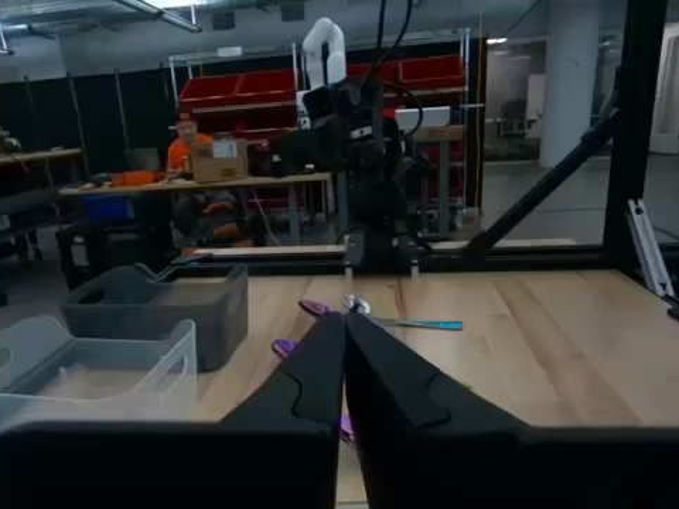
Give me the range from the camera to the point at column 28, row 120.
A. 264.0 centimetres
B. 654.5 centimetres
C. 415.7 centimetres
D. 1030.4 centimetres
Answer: C.
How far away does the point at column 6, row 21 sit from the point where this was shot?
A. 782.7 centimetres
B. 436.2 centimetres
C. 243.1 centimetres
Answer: B.
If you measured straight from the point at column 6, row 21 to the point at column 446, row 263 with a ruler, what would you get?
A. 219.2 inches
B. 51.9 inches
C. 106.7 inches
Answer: A.
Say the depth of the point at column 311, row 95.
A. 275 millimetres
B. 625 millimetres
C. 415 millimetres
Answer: B.
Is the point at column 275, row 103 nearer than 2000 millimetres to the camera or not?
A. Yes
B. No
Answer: B.
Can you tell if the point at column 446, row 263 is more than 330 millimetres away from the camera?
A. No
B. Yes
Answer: B.
